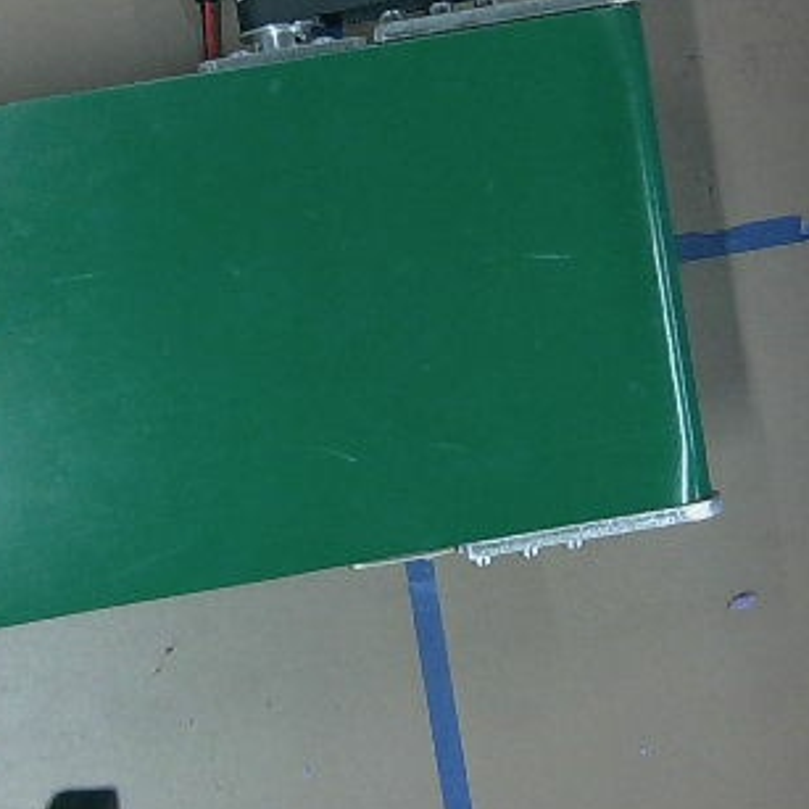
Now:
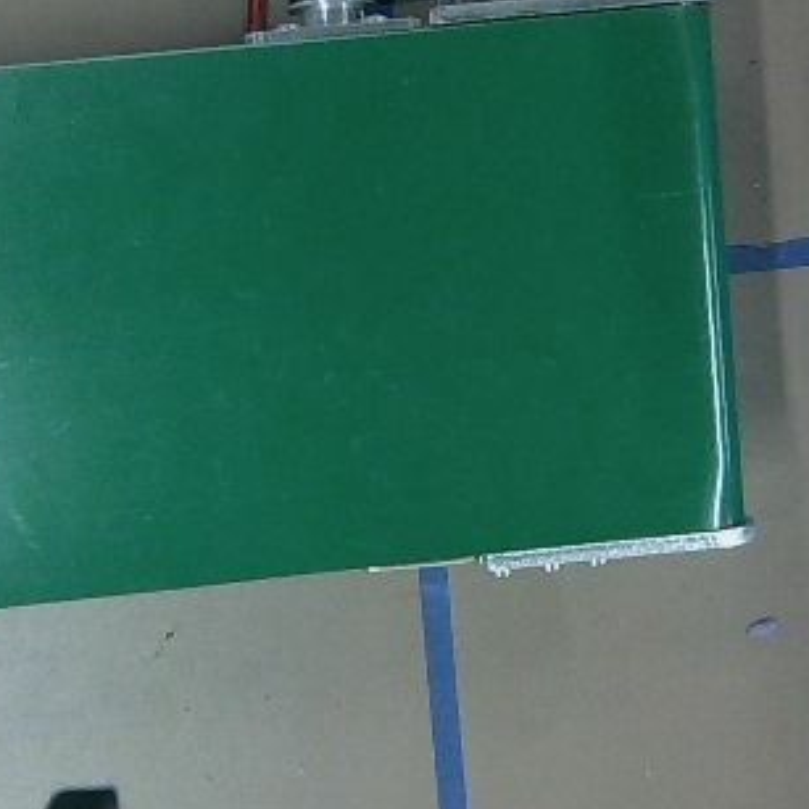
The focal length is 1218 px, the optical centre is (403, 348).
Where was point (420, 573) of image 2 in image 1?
[406, 568]
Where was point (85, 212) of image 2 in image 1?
[59, 242]
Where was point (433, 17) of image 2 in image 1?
[377, 34]
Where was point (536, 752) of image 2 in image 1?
[533, 738]
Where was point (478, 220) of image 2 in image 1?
[435, 224]
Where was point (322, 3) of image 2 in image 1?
[272, 30]
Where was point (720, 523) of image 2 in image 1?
[688, 497]
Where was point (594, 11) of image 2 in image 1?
[530, 19]
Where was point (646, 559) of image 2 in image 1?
[626, 543]
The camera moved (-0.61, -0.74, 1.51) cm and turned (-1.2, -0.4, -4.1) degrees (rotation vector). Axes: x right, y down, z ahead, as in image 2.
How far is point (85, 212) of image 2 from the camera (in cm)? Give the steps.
Match in image 1: (59, 242)
Lens distortion: small
Without the rotation = (59, 242) rotated by (1.2, 0.4, 4.1) degrees = (77, 192)
Shift in y = 192 - 212 = -20 px
Pixels from centre = 192 - 348 = -156 px
Depth = (focal length · move down - pixels from centre · move ahead) / shift = (1218 · (-0.74) - (-156) · 1.51) / (-20) = (-901.32 - (-235.56)) / (-20) = -665.76 / (-20) = 33.3 cm
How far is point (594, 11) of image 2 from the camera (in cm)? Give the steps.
Match in image 1: (530, 19)
Lens distortion: small
Without the rotation = (530, 19) rotated by (1.2, 0.4, 4.1) degrees = (564, 2)
Shift in x = 564 - 594 = -30 px
Pixels from centre = 564 - 403 = 161 px
Depth = (focal length · move right - pixels from centre · move ahead) / shift = (1218 · (-0.61) - 161 · 1.51) / (-30) = (-742.98 - 243.11) / (-30) = -986.09 / (-30) = 32.9 cm
